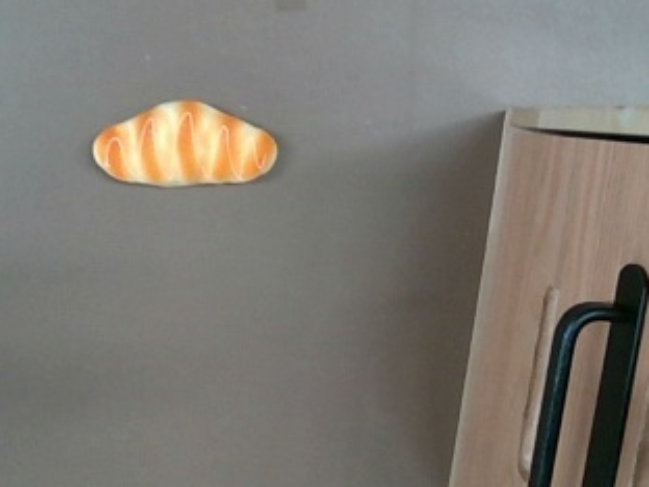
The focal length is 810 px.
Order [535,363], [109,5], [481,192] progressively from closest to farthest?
[535,363] < [109,5] < [481,192]

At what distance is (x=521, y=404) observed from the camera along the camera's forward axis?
531mm

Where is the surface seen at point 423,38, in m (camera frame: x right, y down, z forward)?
(0.075, -0.157, 0.619)

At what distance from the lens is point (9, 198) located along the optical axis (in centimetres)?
61.5

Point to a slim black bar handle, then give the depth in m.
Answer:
[610, 408], 0.391 m

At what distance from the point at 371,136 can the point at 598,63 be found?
0.18m

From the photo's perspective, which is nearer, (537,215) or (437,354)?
(537,215)

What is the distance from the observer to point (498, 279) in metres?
0.61

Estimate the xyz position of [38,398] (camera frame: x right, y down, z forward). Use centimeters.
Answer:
(-23.0, 12.5, 64.1)

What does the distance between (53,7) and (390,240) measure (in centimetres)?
31.3

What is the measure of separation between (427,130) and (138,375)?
301mm

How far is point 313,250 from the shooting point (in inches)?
25.11

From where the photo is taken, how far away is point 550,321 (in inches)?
19.55

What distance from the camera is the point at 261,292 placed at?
0.64m

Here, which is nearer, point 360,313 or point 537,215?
point 537,215

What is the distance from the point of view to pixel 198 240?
0.63m

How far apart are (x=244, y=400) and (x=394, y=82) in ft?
0.92

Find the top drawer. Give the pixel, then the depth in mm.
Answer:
[566, 348], 386 mm

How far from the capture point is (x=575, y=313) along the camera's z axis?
383mm
